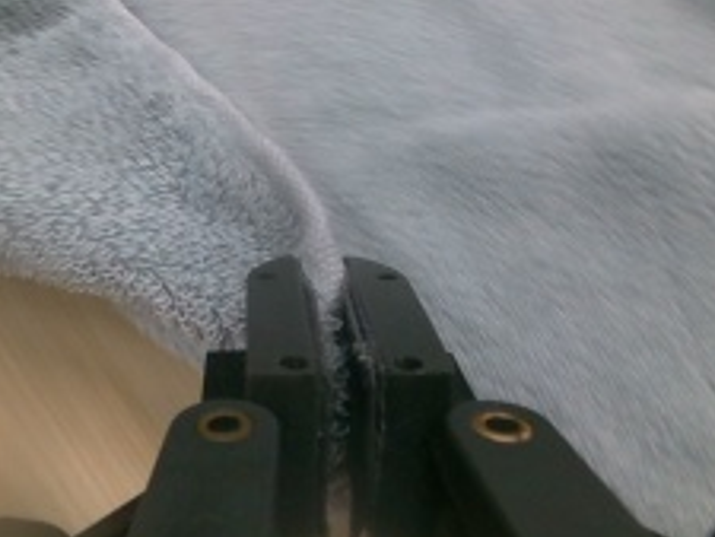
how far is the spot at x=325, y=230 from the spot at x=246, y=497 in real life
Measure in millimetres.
78 mm
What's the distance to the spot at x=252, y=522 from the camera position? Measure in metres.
0.057 m
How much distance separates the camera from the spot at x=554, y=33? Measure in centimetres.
20.9 cm
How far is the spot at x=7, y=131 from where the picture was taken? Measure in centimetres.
12.4 cm
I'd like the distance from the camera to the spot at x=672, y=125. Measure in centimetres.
18.3 cm
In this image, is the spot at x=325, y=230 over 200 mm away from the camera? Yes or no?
no
